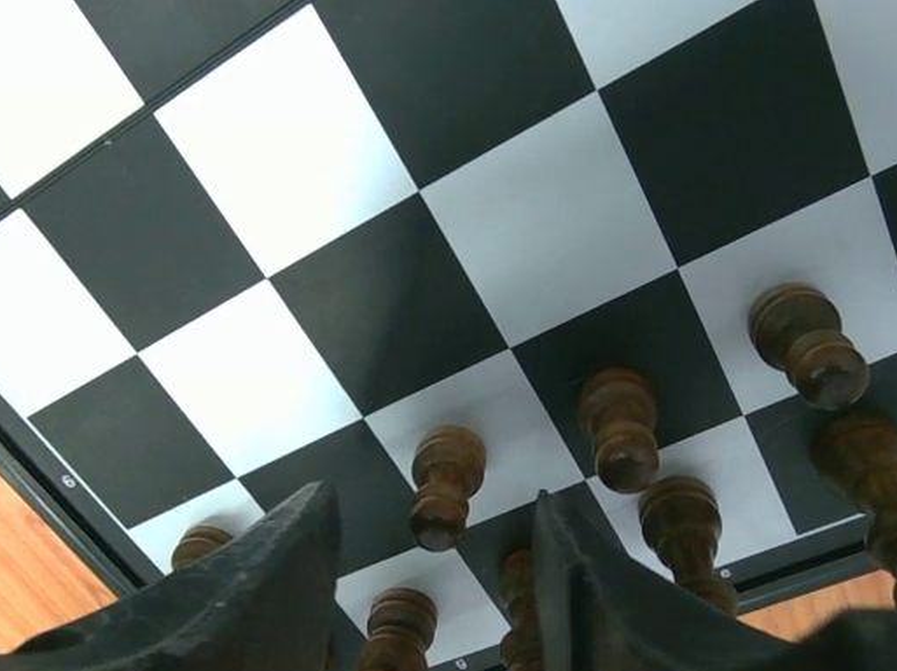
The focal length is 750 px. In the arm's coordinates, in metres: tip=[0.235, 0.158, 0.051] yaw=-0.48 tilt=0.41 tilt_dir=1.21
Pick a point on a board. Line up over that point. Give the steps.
Board: at (256, 233)
Where the gripper would land: (432, 504)
Gap right in the picture ≈ -0.035 m
Gap up in the picture ≈ 0.050 m
Picture right, in the arm's axes = (cos(yaw), sin(yaw)) = (cos(-0.48), sin(-0.48)) = (0.887, -0.462)
Picture up, in the arm's axes = (-sin(yaw), cos(yaw)) = (0.462, 0.887)
Move = gap right · picture right + gap up · picture up = -0.035 · (0.887, -0.462) + 0.050 · (0.462, 0.887) = (-0.008, 0.061) m
New position = tip + move = (0.235, 0.158) + (-0.008, 0.061) = (0.227, 0.219) m
Distance to move = √((-0.008)² + 0.061²) = 0.062 m
Lined up before the move (within 0.02 m)? 0.062 ≥ 0.02, so no
